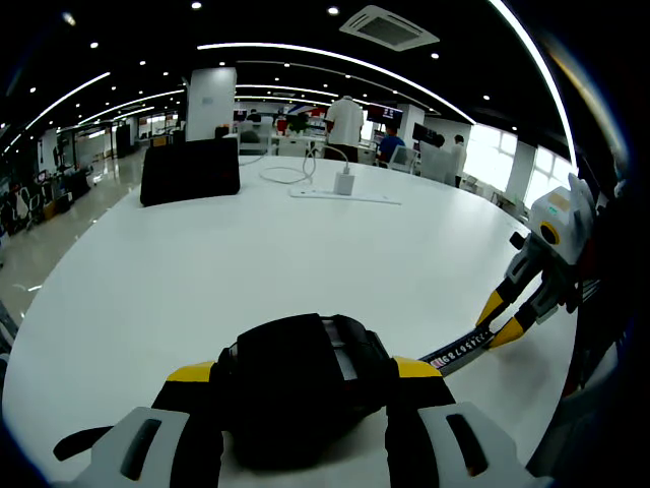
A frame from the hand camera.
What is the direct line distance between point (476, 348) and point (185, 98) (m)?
Approximately 6.337 meters.
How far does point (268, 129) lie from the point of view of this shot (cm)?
Its depth is about 264.0 centimeters.
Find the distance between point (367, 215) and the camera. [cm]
About 42.3 centimeters from the camera.
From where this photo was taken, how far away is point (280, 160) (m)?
Estimated at 0.828 meters.
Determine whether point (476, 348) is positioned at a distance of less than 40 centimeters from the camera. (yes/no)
yes
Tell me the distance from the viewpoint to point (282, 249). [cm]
Point (282, 249) sits about 27.7 centimeters away.
